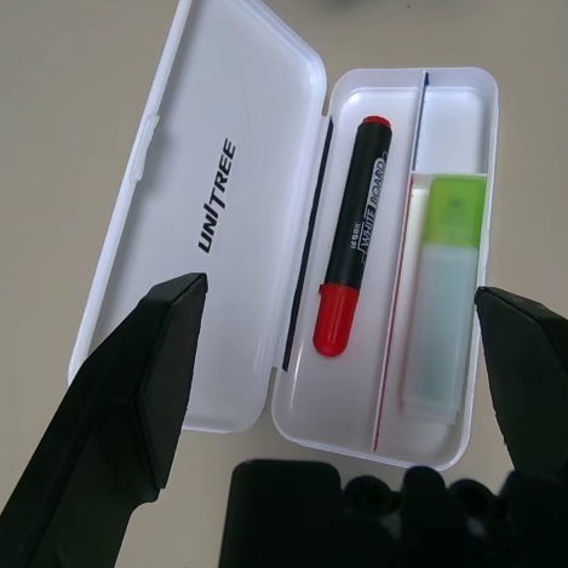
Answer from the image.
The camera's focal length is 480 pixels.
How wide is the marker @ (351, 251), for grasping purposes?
0.7 inches

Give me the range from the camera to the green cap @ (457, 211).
8.9 inches

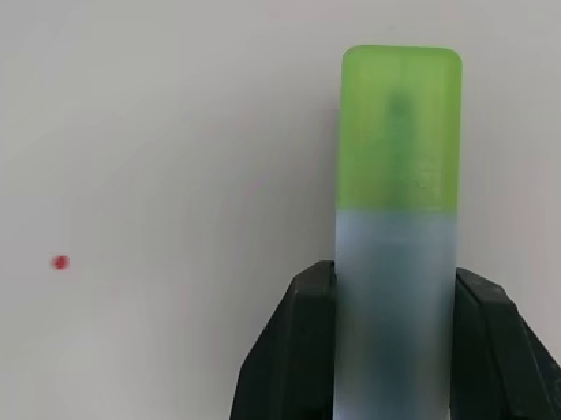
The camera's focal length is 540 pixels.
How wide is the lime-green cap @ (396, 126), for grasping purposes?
1.0 inches

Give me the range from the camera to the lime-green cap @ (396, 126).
4.2 inches

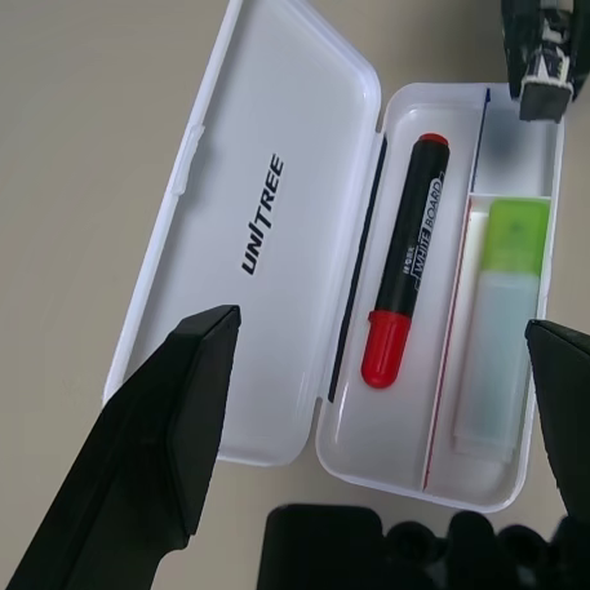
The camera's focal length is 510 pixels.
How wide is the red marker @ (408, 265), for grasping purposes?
0.7 inches

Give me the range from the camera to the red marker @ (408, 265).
9.1 inches

